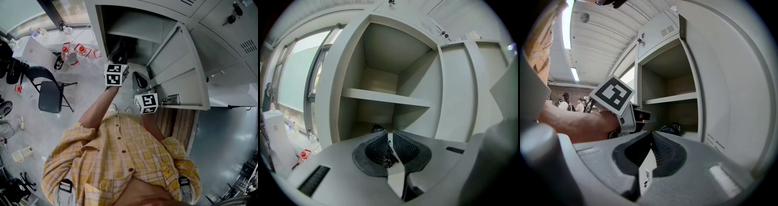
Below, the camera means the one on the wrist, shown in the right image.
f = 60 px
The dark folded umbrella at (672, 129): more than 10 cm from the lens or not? yes
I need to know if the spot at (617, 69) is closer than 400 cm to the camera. yes
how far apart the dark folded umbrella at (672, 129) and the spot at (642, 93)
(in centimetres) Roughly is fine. 24 cm
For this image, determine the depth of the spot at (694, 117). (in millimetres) 427 mm
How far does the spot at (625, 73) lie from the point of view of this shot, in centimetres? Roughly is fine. 225 cm
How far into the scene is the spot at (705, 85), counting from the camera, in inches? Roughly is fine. 4 in
